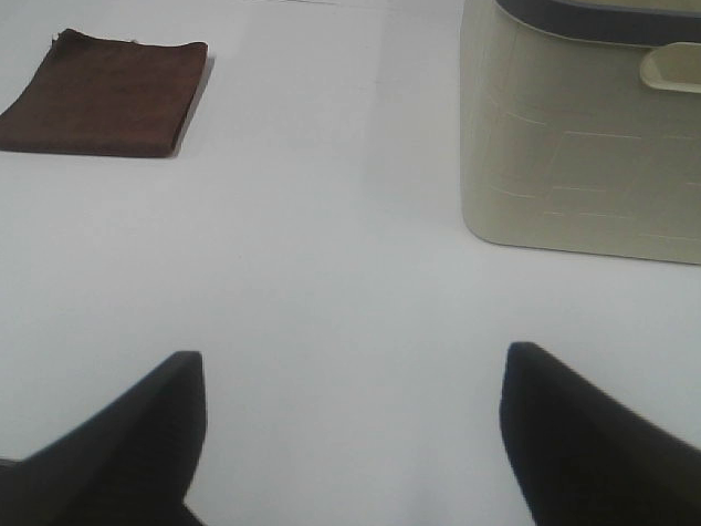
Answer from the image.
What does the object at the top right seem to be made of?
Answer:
It seems to be made of plastic.
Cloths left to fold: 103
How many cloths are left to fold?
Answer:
103 cloths
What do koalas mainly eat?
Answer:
Koalas mainly eat eucalyptus leaves.
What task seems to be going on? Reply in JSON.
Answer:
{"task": "possibly moving a folded cloth into a bin", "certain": false}
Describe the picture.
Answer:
A folded dark brown cloth and a beige-green bin with a dark rim sit on a white surface, with two black gripper fingers in the foreground.
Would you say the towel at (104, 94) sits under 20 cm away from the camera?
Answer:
No
